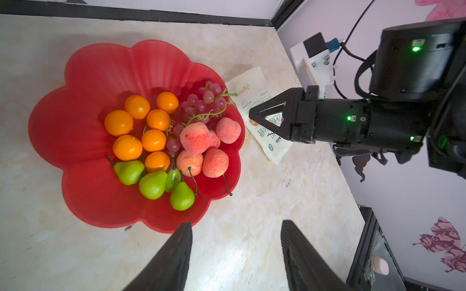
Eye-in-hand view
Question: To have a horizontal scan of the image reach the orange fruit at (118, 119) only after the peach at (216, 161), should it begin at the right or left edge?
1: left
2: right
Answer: 2: right

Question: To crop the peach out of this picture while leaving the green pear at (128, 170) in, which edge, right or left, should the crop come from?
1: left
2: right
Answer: 2: right

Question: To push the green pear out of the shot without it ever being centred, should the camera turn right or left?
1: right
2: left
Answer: 1: right

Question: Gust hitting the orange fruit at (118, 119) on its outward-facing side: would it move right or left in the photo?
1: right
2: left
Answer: 1: right

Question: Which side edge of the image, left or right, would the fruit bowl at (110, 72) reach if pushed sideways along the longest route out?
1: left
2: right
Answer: 2: right

